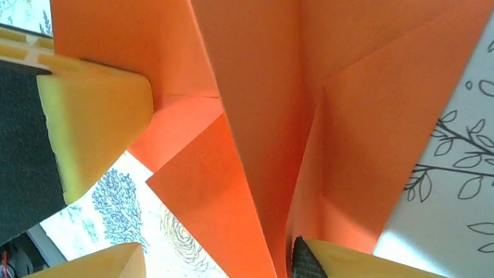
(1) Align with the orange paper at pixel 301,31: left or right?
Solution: right
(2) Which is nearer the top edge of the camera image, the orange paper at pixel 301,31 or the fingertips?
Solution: The orange paper at pixel 301,31.
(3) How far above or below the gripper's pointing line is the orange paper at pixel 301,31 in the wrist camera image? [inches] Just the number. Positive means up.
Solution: 2
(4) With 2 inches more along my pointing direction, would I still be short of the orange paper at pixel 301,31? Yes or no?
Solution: No.
